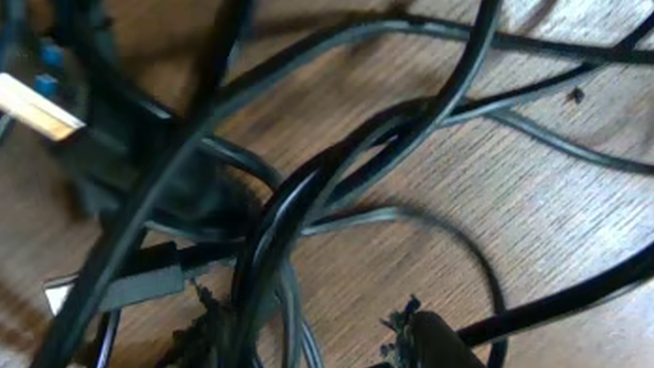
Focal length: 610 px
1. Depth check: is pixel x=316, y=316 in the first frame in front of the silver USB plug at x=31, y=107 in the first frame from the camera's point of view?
No
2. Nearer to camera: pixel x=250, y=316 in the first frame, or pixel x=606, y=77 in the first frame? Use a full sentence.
The nearer to the camera, of pixel x=250, y=316 in the first frame and pixel x=606, y=77 in the first frame, is pixel x=250, y=316 in the first frame.
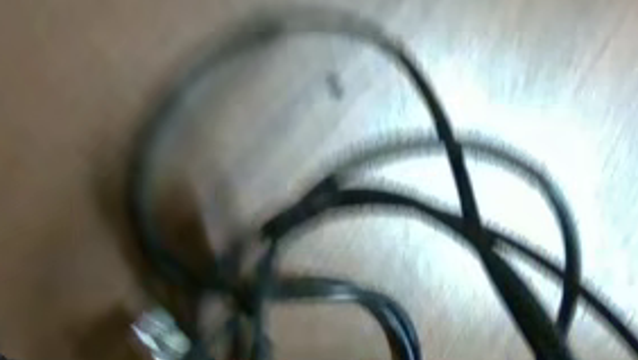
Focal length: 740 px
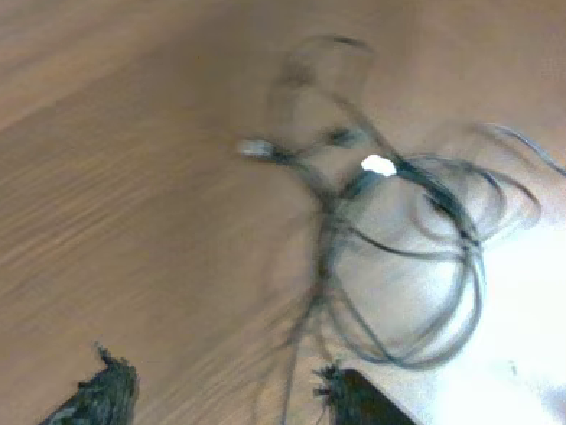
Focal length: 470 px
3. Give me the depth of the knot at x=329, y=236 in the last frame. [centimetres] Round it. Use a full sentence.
Measured from the camera, the knot at x=329, y=236 in the last frame is 40 cm away.
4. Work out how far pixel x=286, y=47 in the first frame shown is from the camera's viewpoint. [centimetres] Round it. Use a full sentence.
Judging by eye, pixel x=286, y=47 in the first frame shown is 12 cm from the camera.
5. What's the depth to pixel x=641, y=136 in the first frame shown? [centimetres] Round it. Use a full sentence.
Along the camera's viewing axis, pixel x=641, y=136 in the first frame shown is 17 cm out.
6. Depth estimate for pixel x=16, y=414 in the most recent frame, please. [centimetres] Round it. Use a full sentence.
The camera sees pixel x=16, y=414 in the most recent frame at a depth of 32 cm.
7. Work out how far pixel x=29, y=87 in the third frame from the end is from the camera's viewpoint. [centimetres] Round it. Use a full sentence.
The distance between the lens and pixel x=29, y=87 in the third frame from the end is 9 cm.
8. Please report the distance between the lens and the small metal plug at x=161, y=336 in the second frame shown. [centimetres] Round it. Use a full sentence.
The camera sees the small metal plug at x=161, y=336 in the second frame shown at a depth of 19 cm.
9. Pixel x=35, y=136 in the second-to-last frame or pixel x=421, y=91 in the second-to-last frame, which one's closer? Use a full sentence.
Comparing pixel x=421, y=91 in the second-to-last frame and pixel x=35, y=136 in the second-to-last frame, the smaller distance from the camera belongs to pixel x=35, y=136 in the second-to-last frame.
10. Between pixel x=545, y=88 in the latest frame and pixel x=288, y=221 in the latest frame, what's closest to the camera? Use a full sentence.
When pixel x=545, y=88 in the latest frame and pixel x=288, y=221 in the latest frame are compared by distance to the camera, the closer is pixel x=288, y=221 in the latest frame.
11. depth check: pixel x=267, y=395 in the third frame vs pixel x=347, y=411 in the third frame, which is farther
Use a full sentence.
Seen from the camera, of pixel x=267, y=395 in the third frame and pixel x=347, y=411 in the third frame the further one is pixel x=267, y=395 in the third frame.
